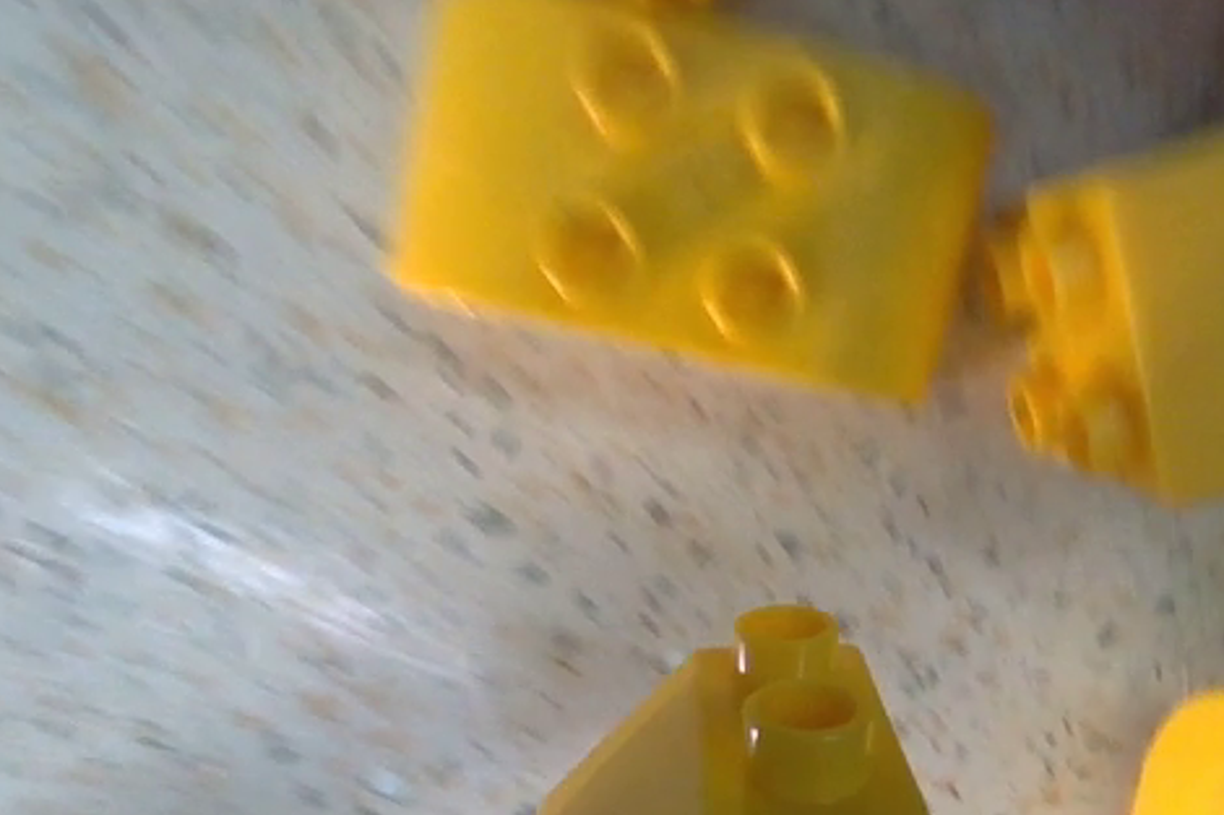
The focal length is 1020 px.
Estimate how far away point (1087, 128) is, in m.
0.117
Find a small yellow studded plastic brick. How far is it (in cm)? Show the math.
Location: (707, 188)
Opposite edges: (418, 122), (967, 244)
Span in the image = sqrt((967 - 418)^2 + (244 - 122)^2) = 562 px
True span ≈ 5.7 cm
Depth = focal length * true span / span in the image = 1020 * 5.7 / 562 = 10.3 cm
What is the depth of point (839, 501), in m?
0.126
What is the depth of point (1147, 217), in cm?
8.9
